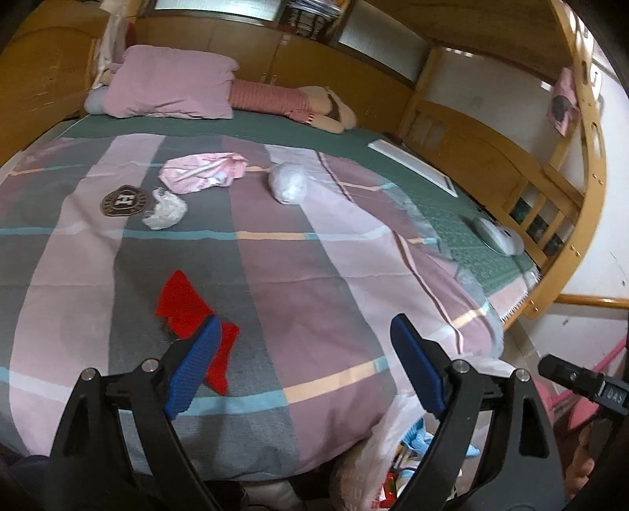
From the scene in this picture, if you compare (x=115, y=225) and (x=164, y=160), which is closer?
(x=115, y=225)

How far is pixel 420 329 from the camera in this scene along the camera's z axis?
28.2 centimetres

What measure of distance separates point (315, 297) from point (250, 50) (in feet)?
4.543

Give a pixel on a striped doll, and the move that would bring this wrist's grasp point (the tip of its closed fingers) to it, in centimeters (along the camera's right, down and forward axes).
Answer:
(291, 102), offset (-6.1, -71.7, 81.7)

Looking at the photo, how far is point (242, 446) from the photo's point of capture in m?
0.138

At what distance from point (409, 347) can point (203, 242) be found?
0.848 feet

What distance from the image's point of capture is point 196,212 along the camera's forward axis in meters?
0.315

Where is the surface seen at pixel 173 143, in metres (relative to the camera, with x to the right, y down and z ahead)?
(-0.307, -0.255, 0.464)

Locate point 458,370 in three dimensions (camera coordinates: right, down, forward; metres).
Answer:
(0.054, 0.042, 0.065)

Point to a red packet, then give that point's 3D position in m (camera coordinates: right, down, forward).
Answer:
[185,303], at (-0.093, 0.039, 0.168)

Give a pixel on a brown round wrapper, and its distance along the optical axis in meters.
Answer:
(124,201), 0.277 meters

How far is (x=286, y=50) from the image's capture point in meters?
1.013

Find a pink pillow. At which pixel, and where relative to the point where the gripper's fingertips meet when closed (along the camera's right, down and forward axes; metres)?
[173, 89], offset (-0.446, -0.590, 0.457)

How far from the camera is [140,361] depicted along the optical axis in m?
0.152

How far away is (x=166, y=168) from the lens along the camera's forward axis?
30.9cm

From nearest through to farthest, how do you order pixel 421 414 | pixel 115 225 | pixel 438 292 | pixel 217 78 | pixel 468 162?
pixel 421 414 < pixel 115 225 < pixel 438 292 < pixel 217 78 < pixel 468 162

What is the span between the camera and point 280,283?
0.890ft

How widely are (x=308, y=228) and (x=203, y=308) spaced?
0.754 ft

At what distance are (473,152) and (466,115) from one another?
0.839ft

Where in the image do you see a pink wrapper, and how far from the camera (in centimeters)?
(203, 173), 33.6 centimeters

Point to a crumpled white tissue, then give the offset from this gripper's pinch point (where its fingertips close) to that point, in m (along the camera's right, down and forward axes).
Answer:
(165, 208), offset (-0.179, -0.091, 0.140)

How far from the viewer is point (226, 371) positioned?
17.7 cm
